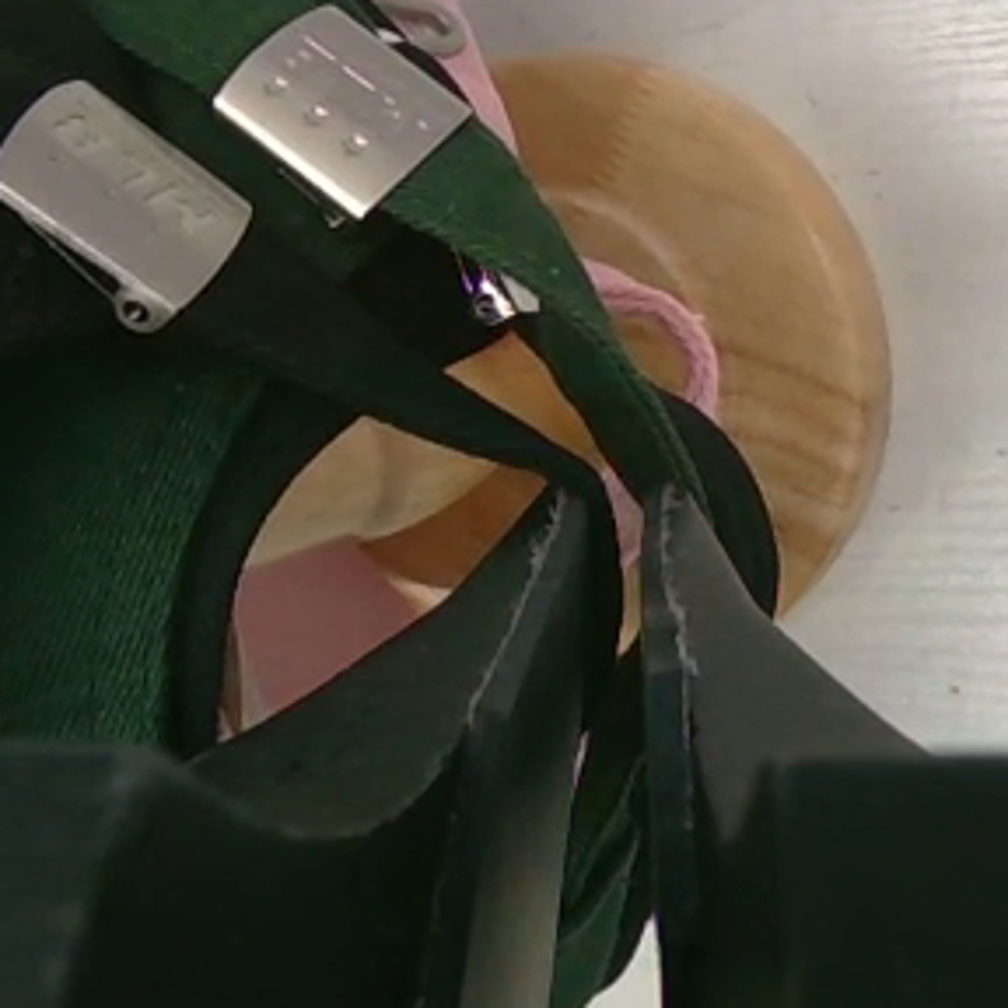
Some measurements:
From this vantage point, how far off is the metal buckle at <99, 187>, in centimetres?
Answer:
13.3 cm
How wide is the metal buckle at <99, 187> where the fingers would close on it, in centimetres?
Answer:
1.6 cm
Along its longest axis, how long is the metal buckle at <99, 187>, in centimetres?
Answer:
2.4 cm
